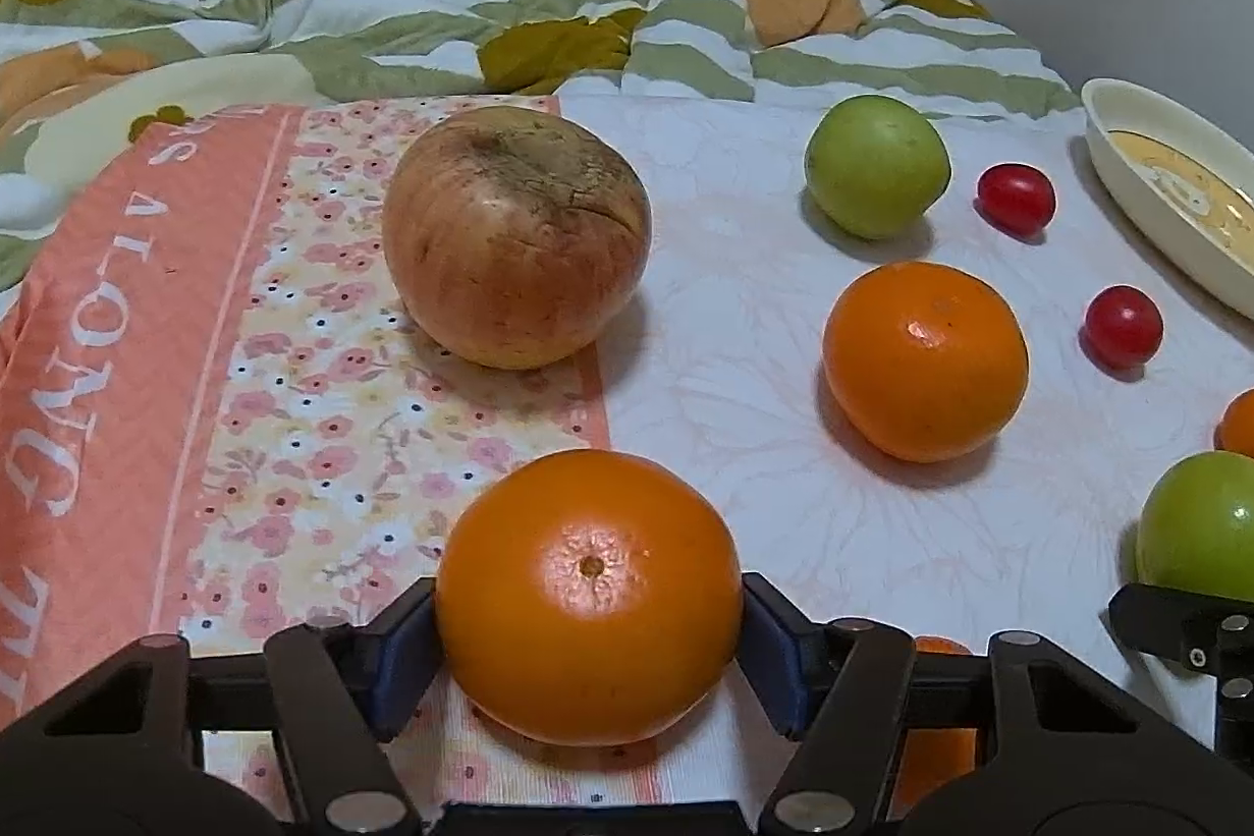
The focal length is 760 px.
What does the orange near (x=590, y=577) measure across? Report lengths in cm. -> 5.5 centimetres
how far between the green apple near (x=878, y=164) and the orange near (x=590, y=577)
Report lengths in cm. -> 18.6 centimetres
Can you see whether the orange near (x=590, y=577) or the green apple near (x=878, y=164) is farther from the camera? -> the green apple
